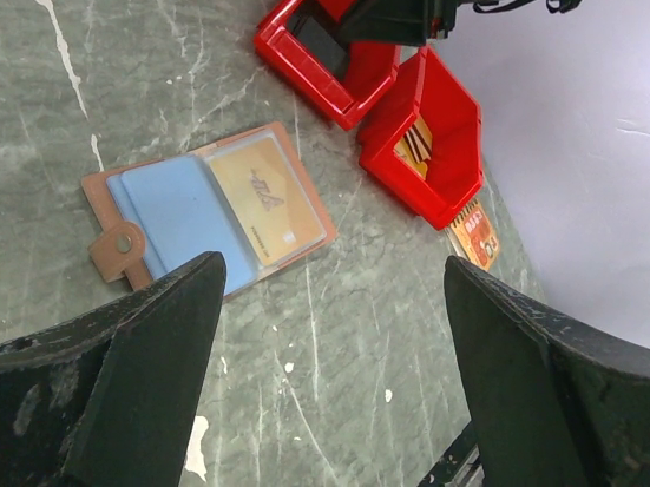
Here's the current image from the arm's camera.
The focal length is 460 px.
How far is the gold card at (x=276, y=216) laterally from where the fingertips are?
4.6 centimetres left
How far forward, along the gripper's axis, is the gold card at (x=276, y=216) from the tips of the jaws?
roughly 12.6 centimetres
